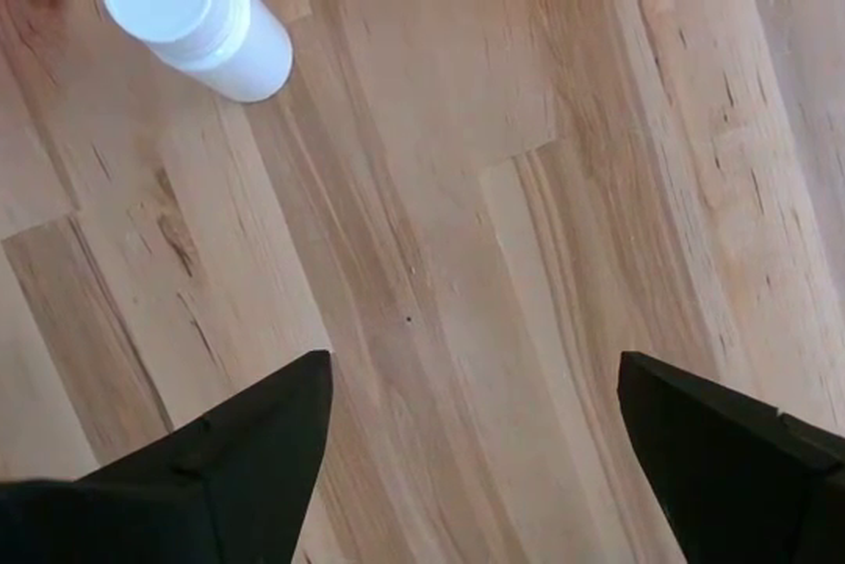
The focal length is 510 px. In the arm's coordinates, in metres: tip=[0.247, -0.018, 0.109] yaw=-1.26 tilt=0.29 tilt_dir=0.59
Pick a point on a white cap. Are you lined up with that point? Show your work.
White cap: at (183, 28)
Where the gripper would land: (480, 303)
Gap right in the image ≈ -0.091 m
Gap up in the image ≈ 0.092 m
Image right, in the arm's axes = (cos(yaw), sin(yaw)) = (cos(-1.26), sin(-1.26)) = (0.306, -0.952)
Image up, in the arm's axes = (-sin(yaw), cos(yaw)) = (0.952, 0.306)
Move = gap right × image right + gap up × image up = -0.091 × (0.306, -0.952) + 0.092 × (0.952, 0.306) = (0.060, 0.115) m
New position = tip + move = (0.247, -0.018) + (0.060, 0.115) = (0.307, 0.097) m
Distance to move = √(0.060² + 0.115²) = 0.130 m
Lined up (within 0.02 m)? 0.130 ≥ 0.02, so no
